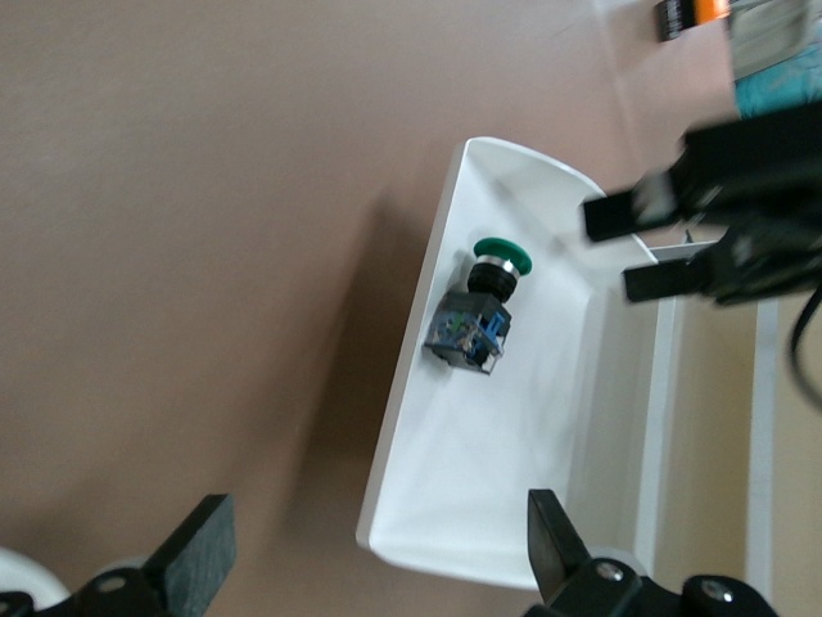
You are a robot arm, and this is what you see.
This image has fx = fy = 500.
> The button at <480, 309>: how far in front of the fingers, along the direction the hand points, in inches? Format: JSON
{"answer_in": 5.4}
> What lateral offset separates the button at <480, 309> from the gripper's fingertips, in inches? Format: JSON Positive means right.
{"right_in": 1.9}
